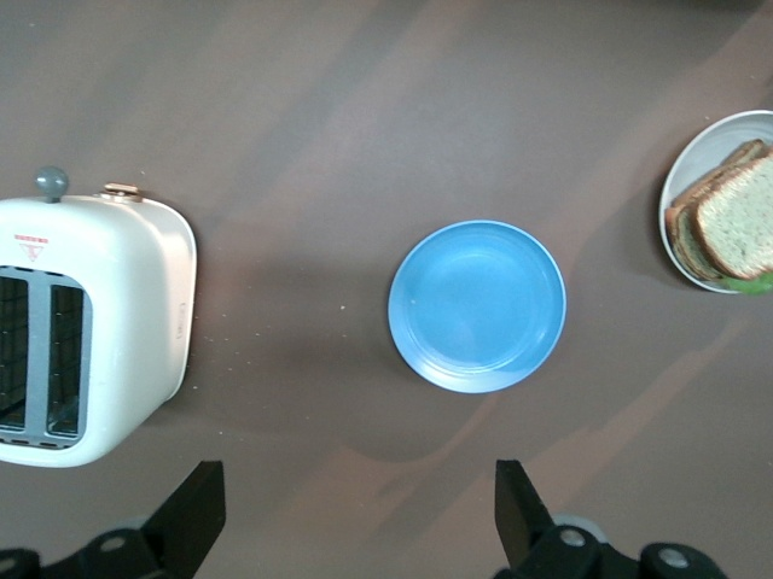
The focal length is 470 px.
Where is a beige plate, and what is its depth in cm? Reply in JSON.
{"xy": [710, 140], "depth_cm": 51.4}
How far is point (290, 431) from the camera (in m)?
0.571
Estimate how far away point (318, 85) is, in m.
0.491
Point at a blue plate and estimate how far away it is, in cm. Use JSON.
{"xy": [477, 305], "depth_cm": 54.4}
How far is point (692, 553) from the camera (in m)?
0.096
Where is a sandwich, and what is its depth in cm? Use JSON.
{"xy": [739, 217], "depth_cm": 48.0}
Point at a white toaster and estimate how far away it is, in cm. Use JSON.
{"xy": [109, 326], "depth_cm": 36.9}
